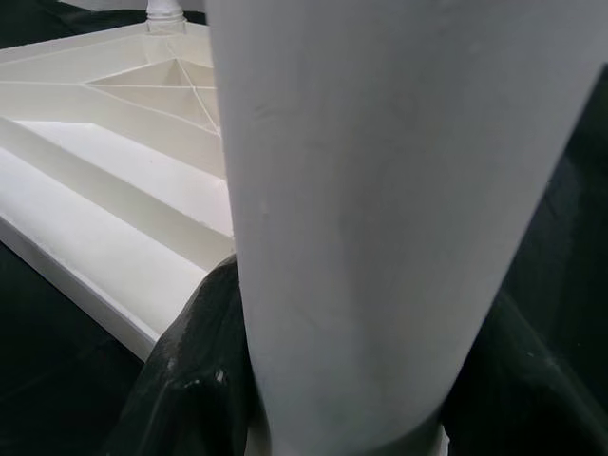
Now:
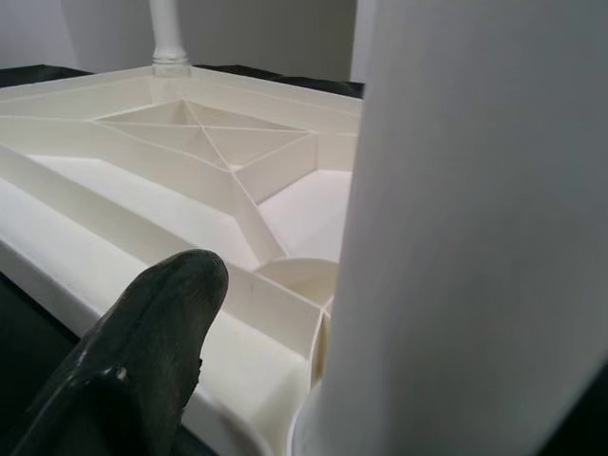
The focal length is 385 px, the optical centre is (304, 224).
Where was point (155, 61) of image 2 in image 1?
[149, 17]
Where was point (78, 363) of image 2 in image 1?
on the gripper
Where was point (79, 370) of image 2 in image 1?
on the gripper
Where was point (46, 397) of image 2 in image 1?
on the gripper
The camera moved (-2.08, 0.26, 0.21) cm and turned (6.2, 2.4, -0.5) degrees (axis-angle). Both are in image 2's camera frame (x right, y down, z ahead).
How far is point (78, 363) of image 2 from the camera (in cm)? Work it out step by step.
Same point in image 1: it moves with the camera, so can't triangulate
Depth by eye ≈ 5.8 cm
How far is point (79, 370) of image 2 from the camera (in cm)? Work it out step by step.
Same point in image 1: it moves with the camera, so can't triangulate
Depth by eye ≈ 5.7 cm
